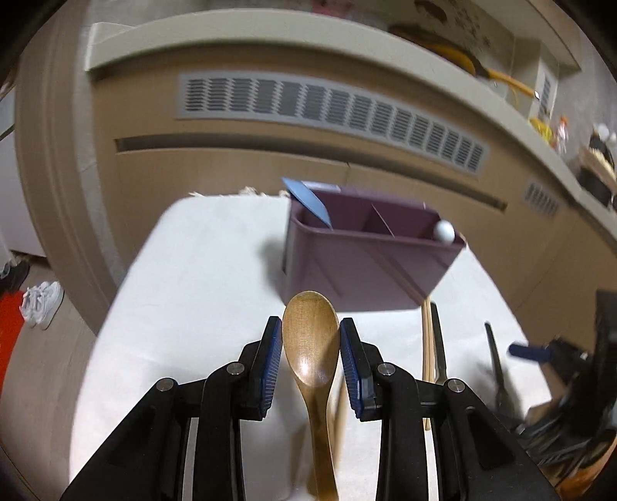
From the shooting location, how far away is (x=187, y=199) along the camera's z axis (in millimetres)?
366

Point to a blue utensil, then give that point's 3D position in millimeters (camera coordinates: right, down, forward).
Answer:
(308, 200), at (0, -51, 202)

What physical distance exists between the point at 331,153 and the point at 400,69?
0.614ft

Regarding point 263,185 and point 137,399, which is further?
point 263,185

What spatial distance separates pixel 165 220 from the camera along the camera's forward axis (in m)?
0.312

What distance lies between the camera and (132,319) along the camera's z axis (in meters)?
0.185

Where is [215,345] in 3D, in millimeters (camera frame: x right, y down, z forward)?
(-84, 77, 192)

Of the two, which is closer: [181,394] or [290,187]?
[181,394]

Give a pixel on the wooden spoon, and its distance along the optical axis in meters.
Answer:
(311, 339), 0.114 meters

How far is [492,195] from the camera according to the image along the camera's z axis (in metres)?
0.418

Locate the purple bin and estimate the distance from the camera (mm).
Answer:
(366,266), 206 mm

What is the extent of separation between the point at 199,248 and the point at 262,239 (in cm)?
8.6

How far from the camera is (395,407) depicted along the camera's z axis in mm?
58

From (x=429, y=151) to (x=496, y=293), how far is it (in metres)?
0.290

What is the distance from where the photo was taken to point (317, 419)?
96mm

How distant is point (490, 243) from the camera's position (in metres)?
0.509

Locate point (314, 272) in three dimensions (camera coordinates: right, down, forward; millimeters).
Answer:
(4, 11, 204)

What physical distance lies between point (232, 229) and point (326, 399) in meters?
0.275

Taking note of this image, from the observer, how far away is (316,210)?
205 mm

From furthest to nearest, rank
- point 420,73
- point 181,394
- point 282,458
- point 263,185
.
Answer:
1. point 263,185
2. point 420,73
3. point 282,458
4. point 181,394
